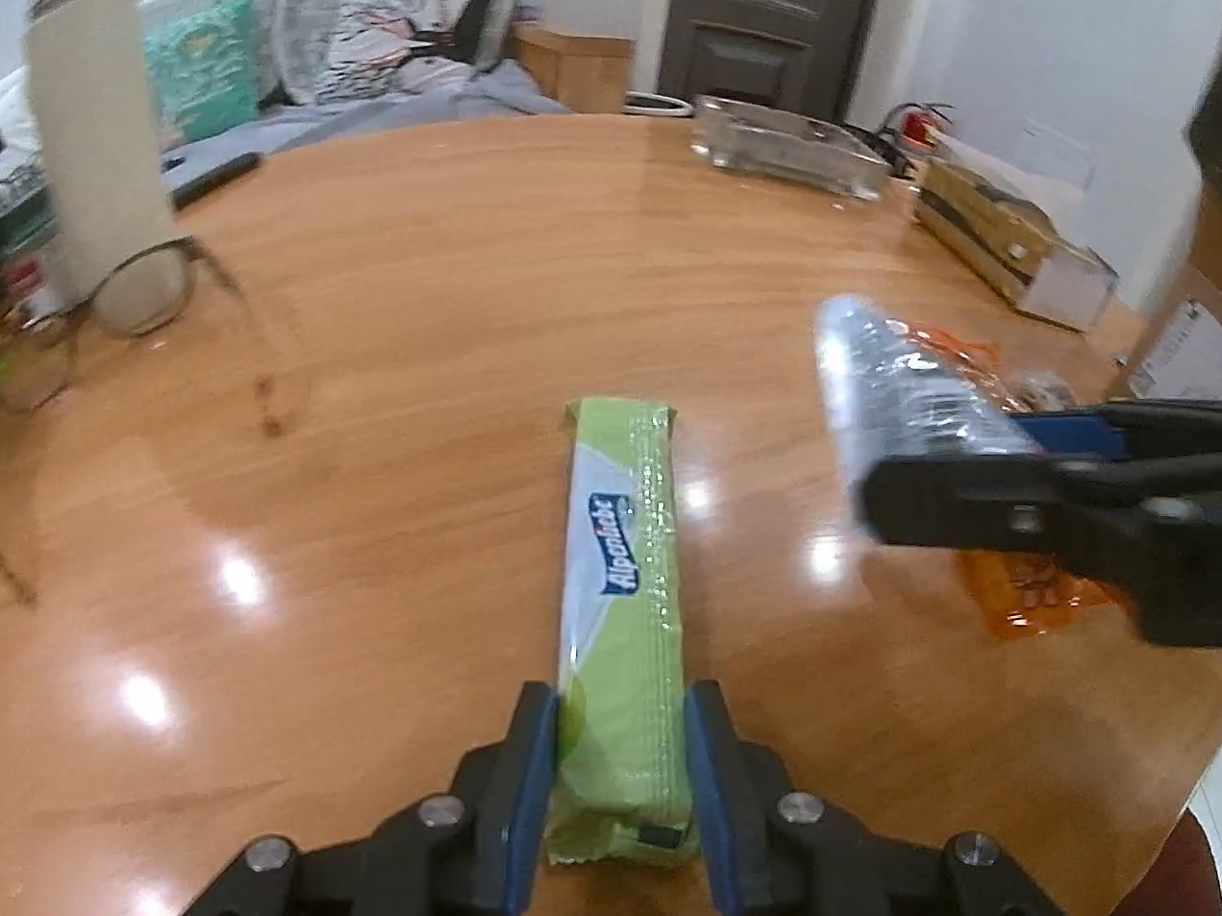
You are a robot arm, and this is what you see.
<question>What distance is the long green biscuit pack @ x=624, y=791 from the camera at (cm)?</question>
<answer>Approx. 11 cm</answer>
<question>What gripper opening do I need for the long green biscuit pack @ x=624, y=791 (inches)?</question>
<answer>Approx. 1 in</answer>
